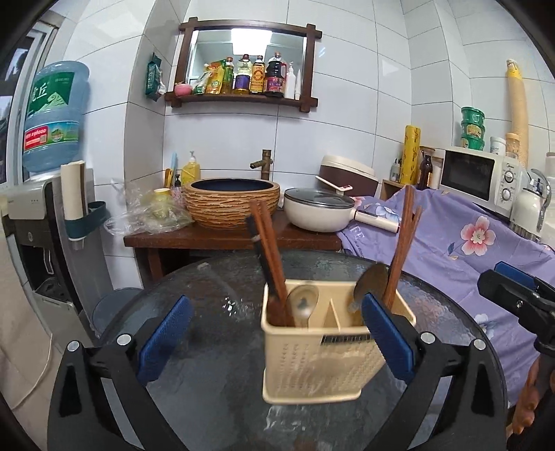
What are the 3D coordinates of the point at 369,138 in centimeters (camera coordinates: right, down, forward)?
(54.6, -56.3, 108.9)

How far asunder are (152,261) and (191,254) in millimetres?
182

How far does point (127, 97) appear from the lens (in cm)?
49.2

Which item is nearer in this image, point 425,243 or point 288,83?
point 425,243

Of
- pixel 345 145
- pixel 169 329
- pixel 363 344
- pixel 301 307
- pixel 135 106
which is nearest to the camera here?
pixel 169 329

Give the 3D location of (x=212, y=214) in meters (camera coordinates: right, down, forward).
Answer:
(-0.217, -0.063, 0.695)

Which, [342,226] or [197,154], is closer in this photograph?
[342,226]

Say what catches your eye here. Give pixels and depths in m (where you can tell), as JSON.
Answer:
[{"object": "low wooden counter", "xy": [208, 239], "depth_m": 0.671}, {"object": "blue water jug", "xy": [51, 114]}, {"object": "white microwave", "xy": [480, 179]}, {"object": "purple floral cloth", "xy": [468, 249]}, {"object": "metal spoon", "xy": [304, 305], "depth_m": 0.224}, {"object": "brass tap", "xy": [263, 161], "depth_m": 0.963}]

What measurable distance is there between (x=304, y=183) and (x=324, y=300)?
0.983m

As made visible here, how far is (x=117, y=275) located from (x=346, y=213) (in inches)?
38.60

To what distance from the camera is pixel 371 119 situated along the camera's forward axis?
1045 millimetres

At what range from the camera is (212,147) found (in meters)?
0.987

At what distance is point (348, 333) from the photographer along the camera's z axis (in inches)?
5.95

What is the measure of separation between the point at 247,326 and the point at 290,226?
0.543 m

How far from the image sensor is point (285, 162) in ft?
3.541

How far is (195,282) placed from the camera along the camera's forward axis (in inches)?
17.72

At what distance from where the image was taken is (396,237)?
2.291 feet

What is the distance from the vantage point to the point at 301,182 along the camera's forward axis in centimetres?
113.3
